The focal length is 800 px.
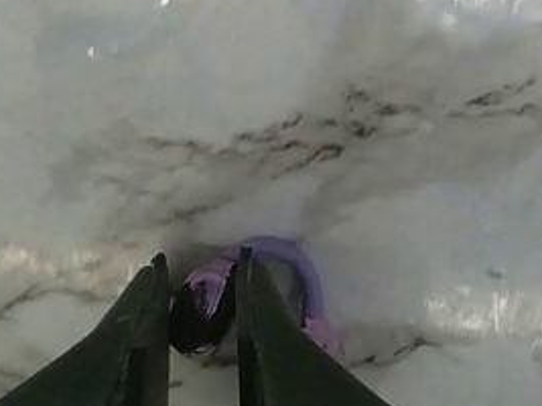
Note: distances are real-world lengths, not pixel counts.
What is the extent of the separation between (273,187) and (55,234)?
1.73 inches

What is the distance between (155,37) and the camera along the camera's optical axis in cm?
14.4

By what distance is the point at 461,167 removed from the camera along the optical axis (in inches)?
5.76

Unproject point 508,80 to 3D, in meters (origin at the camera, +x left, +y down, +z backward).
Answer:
(-0.042, -0.022, -0.142)

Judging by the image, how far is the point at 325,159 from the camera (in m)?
0.148

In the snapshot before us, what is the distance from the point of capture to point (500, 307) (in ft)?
0.501

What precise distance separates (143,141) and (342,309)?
50 millimetres

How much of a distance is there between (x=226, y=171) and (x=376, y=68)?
3.3 centimetres

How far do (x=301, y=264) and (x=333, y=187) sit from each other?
0.053ft

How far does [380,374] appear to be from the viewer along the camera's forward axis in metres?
0.158

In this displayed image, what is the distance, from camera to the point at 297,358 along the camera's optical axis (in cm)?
10.0

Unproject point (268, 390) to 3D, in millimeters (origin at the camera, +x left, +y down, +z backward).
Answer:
(0, 21, -89)

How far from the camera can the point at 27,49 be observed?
14.6cm

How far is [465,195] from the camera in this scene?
0.484ft

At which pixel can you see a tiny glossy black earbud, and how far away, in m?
(197,315), 0.149 m
